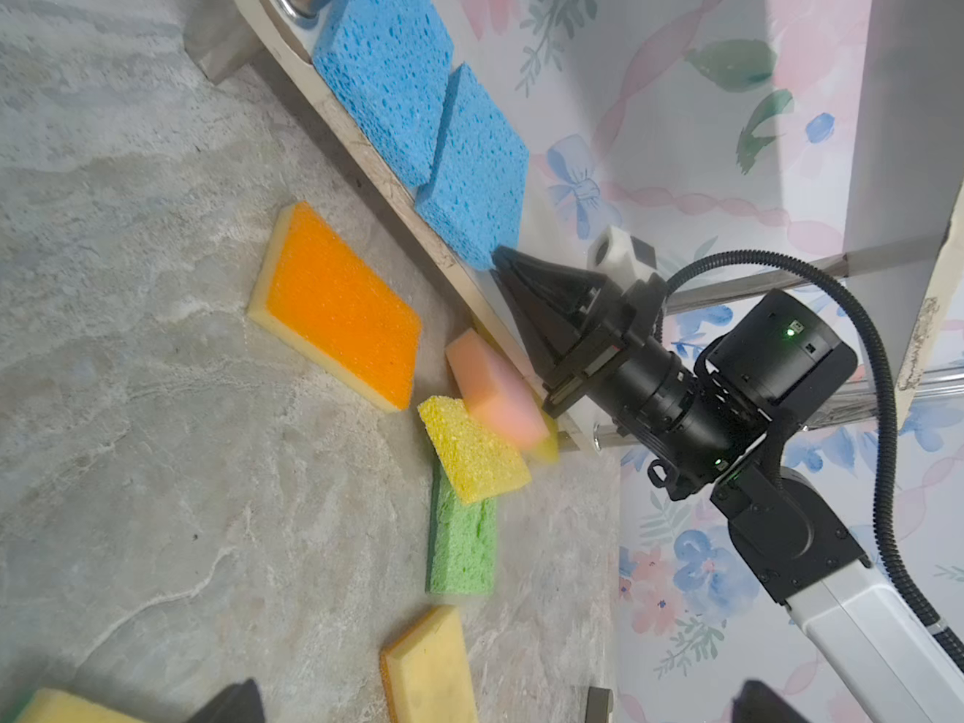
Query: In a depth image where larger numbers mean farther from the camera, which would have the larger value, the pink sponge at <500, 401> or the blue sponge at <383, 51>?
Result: the pink sponge
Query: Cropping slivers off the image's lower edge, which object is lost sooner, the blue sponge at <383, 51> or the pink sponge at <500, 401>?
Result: the pink sponge
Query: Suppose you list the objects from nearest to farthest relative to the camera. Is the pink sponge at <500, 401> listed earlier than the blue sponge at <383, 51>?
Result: no
